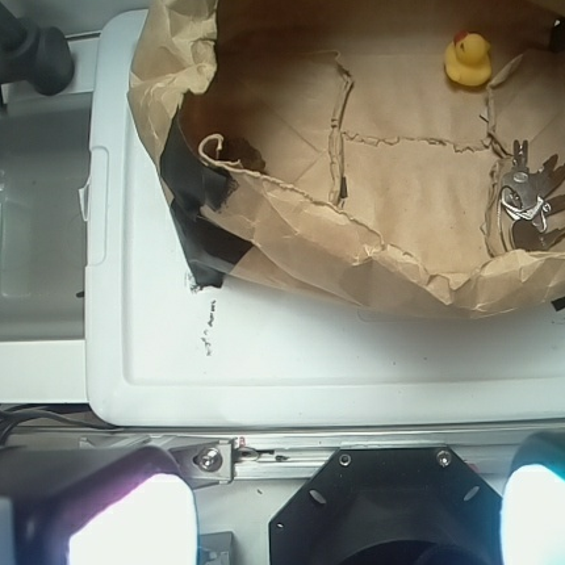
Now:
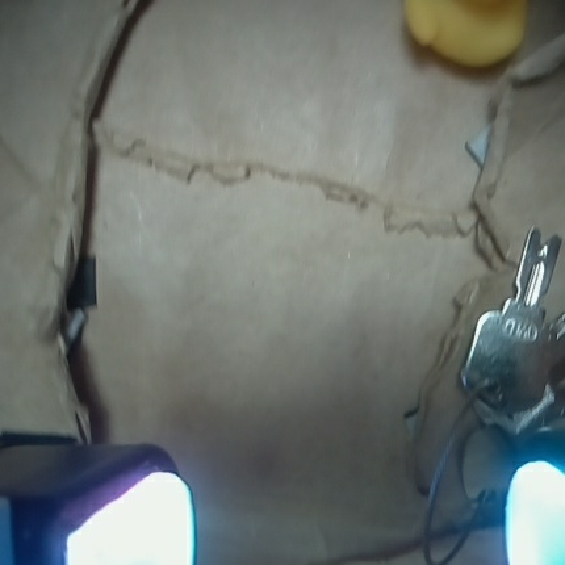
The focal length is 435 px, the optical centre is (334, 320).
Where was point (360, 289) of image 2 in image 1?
[450, 176]
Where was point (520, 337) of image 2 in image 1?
[522, 180]
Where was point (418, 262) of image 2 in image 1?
[471, 161]
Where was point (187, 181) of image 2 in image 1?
[376, 146]
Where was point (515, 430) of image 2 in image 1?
[530, 217]
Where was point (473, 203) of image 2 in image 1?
[488, 134]
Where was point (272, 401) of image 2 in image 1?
[422, 227]
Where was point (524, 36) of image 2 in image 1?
[491, 70]
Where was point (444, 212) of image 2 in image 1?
[477, 141]
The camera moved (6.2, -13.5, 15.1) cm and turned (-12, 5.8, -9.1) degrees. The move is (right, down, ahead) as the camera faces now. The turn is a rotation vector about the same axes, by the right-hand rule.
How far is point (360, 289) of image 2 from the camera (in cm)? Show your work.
In image 1: (450, 176)
Lens distortion: small
Without the rotation = (450, 176) rotated by (12, -5.8, 9.1) degrees = (442, 90)
Shift in y = 90 − 289 = -199 px
Pixels from centre = 90 − 320 = -230 px
Depth = (focal length × move down − pixels from centre × move ahead) / shift = (435 × (-13.5) − (-230) × 15.1) / (-199) = (-5872.5 − (-3473)) / (-199) = -2399.5 / (-199) = 12.1 cm
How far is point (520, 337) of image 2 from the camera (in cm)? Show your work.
In image 1: (522, 180)
Lens distortion: small
Without the rotation = (522, 180) rotated by (12, -5.8, 9.1) degrees = (513, 110)
Shift in y = 110 − 337 = -227 px
Pixels from centre = 110 − 320 = -210 px
Depth = (focal length × move down − pixels from centre × move ahead) / shift = (435 × (-13.5) − (-210) × 15.1) / (-227) = (-5872.5 − (-3171)) / (-227) = -2701.5 / (-227) = 11.9 cm
